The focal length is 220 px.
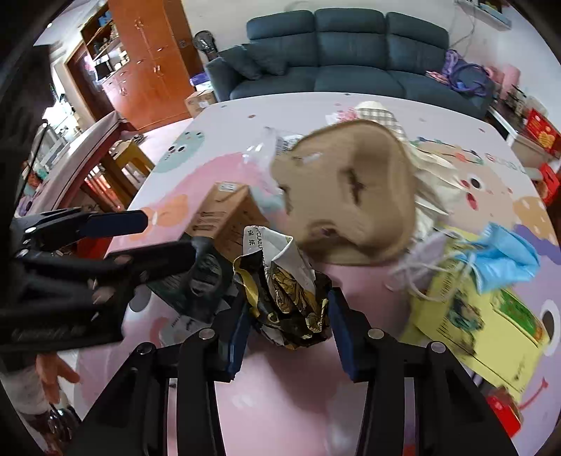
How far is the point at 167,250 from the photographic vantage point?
0.095 metres

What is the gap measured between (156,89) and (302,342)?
2.705 m

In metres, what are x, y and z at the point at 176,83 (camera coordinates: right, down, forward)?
(-1.172, -1.589, 1.581)

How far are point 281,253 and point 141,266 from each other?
6.8 centimetres

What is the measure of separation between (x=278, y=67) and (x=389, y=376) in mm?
1523

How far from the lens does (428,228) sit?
5.27 inches

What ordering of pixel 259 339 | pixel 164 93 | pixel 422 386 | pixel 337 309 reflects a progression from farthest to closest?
pixel 164 93 > pixel 259 339 > pixel 337 309 > pixel 422 386

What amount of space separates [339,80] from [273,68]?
17.64 inches

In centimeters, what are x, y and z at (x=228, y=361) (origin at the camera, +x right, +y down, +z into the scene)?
(-2.1, 4.3, 6.3)

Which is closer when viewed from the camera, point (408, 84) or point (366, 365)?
point (366, 365)

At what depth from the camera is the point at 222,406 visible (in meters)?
0.103

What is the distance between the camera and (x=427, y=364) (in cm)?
5.3

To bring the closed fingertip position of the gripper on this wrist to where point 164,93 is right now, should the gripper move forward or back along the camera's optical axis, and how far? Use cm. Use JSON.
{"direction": "forward", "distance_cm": 154.2}

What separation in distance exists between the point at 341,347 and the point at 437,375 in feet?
0.130

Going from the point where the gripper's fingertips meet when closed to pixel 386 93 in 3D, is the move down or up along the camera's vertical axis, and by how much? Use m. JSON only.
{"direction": "up", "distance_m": 0.876}

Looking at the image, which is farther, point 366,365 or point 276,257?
point 276,257

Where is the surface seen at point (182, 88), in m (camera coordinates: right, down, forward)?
(-1.113, -1.542, 1.640)

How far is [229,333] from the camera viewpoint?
0.243ft

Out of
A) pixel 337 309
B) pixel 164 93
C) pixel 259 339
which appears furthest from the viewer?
pixel 164 93

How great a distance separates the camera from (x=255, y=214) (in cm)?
15.7

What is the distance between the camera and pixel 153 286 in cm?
10.9

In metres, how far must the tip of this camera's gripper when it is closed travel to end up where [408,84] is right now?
1.371

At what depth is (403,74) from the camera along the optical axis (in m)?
0.876

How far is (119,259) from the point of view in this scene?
0.071 m

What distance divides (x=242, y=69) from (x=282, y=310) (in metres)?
1.525

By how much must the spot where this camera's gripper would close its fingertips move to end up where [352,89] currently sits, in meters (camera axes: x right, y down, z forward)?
(0.365, -0.887, 0.861)

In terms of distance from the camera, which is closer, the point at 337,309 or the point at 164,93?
the point at 337,309
